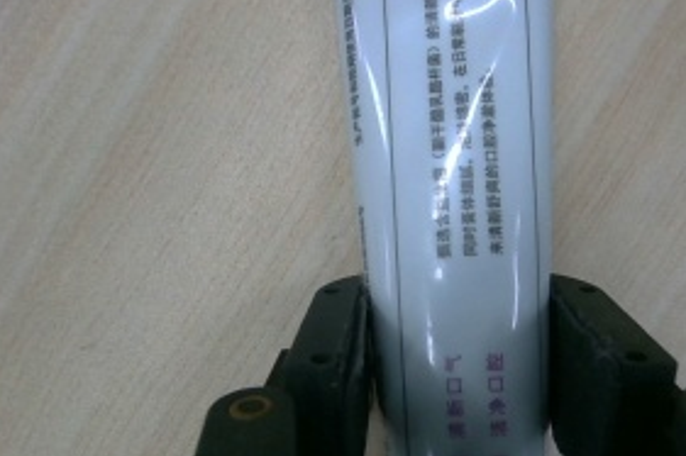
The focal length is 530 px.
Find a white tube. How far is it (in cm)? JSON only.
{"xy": [445, 54], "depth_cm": 7.4}
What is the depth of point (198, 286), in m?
0.11
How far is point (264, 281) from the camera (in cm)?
11.1
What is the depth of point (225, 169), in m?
0.11
